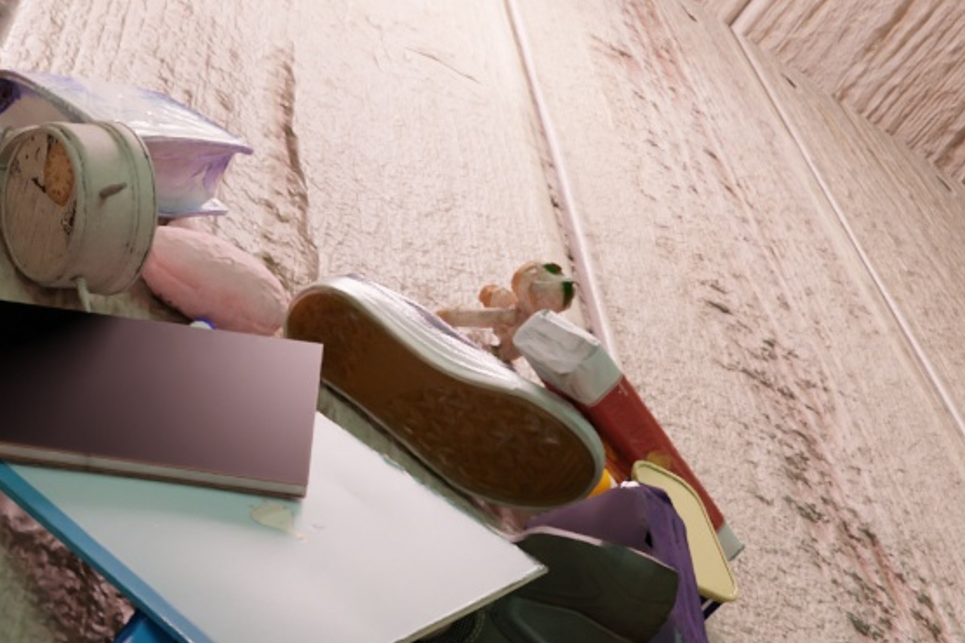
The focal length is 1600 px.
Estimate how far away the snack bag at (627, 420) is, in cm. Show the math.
Edges: (536, 314), (732, 557)
Actual size ~ 21.4 cm
Size in the image = sqrt((732 - 536)**2 + (557 - 314)**2) = 312 px
Distance = focal length * actual size / size in the image = 1600 * 21.4 / 312 = 109.7 cm
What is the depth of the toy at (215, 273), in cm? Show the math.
Edges: (147, 256), (289, 308)
Actual size ~ 9.8 cm
Size in the image = sqrt((289 - 147)**2 + (308 - 256)**2) = 151 px
Distance = focal length * actual size / size in the image = 1600 * 9.8 / 151 = 103.8 cm
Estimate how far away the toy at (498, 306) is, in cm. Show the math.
Edges: (492, 352), (570, 276)
Actual size ~ 8.3 cm
Size in the image = sqrt((570 - 492)**2 + (352 - 276)**2) = 109 px
Distance = focal length * actual size / size in the image = 1600 * 8.3 / 109 = 121.8 cm
